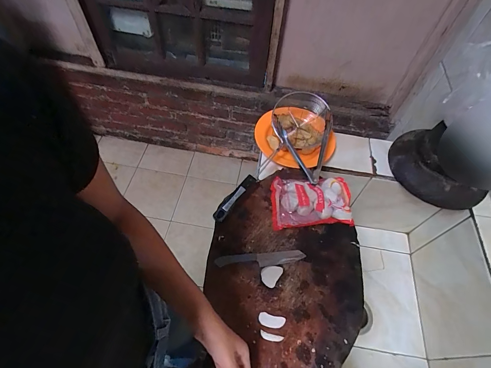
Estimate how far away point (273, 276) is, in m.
0.550
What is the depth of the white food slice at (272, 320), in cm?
51.4
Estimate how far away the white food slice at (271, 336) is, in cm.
50.2
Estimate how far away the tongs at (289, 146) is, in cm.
68.7
